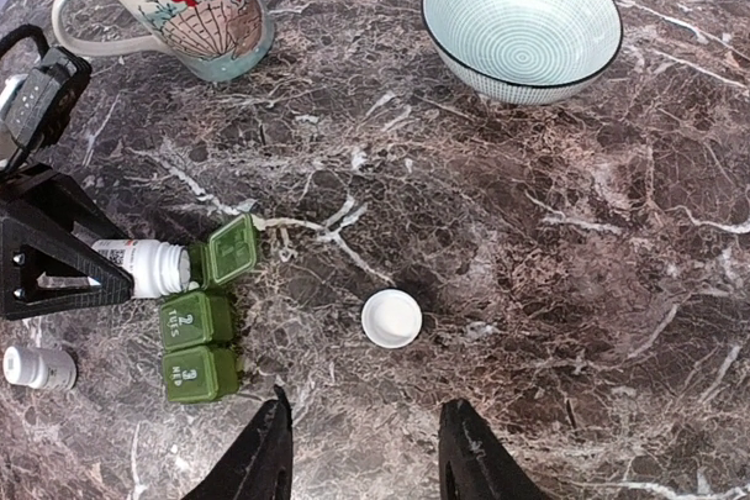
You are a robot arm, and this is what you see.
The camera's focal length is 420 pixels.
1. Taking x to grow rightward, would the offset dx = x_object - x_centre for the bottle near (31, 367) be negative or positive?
negative
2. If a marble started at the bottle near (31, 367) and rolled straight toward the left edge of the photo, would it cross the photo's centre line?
no
